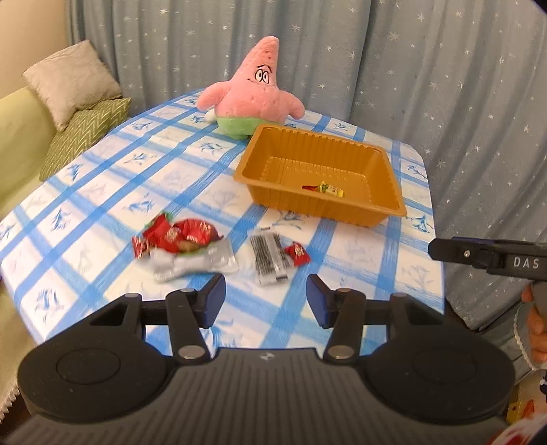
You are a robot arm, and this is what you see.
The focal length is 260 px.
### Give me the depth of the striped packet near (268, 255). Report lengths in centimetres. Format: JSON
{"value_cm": 33.6}

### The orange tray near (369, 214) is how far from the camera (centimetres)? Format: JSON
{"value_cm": 38.4}

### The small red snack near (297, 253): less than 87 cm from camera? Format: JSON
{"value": true}

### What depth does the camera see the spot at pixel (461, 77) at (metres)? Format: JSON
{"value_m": 0.503}

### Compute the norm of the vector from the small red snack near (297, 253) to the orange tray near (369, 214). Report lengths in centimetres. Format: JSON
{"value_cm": 13.7}

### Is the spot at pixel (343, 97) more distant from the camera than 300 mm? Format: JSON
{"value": true}

